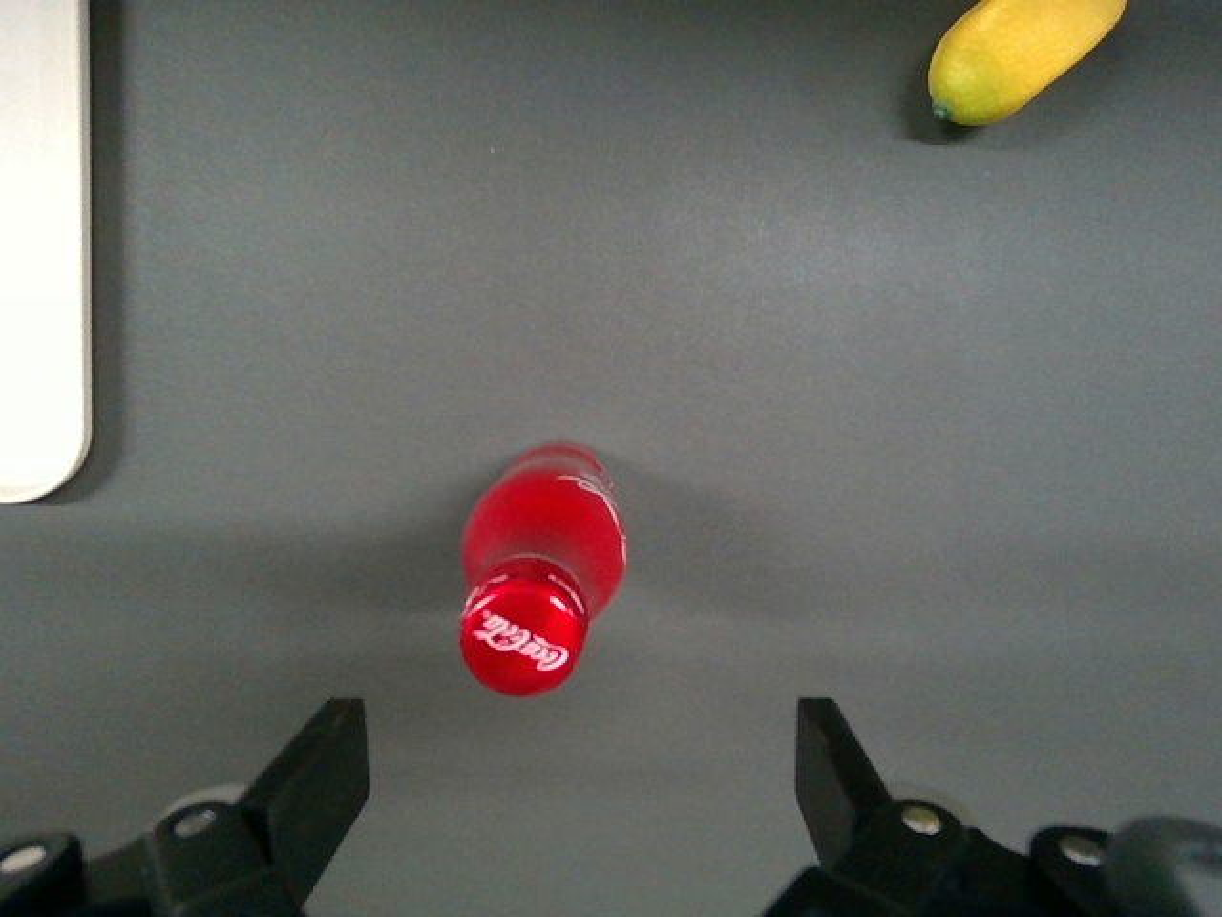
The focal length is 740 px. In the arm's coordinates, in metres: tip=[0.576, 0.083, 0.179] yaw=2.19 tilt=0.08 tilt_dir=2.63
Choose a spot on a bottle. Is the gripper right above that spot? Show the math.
Bottle: pixel (541, 566)
Going straight down, the gripper lands at: (573, 535)
Error right in the image ≈ -0.007 m
Error up in the image ≈ 0.027 m, after correcting for the viewing angle (in raw pixels, the point is below the landing spot)
Image right, in the arm's axes = (cos(yaw), sin(yaw)) = (cos(2.19), sin(2.19)) = (-0.580, 0.814)
Image up, in the arm's axes = (-sin(yaw), cos(yaw)) = (-0.814, -0.580)
Move = error right × image right + error up × image up = -0.007 × (-0.580, 0.814) + 0.027 × (-0.814, -0.580) = (-0.018, -0.021) m
New position = tip + move = (0.576, 0.083) + (-0.018, -0.021) = (0.558, 0.062) m
Length of the move = √((-0.018)² + (-0.021)²) = 0.028 m
Lined up (within 0.02 m)? 0.028 ≥ 0.02, so no
